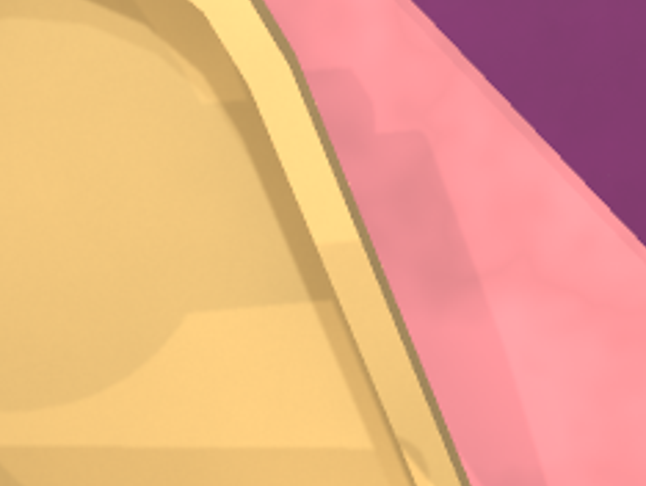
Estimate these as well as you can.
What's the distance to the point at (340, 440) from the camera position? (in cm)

About 16.4 cm.

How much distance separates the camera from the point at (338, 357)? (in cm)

The point at (338, 357) sits about 16.0 cm away.

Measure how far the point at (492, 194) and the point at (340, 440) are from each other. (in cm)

roughly 4.6 cm

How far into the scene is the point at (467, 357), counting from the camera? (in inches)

Maybe 6.4 in.

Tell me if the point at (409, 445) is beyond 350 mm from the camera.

No

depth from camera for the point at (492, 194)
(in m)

Roughly 0.156 m.

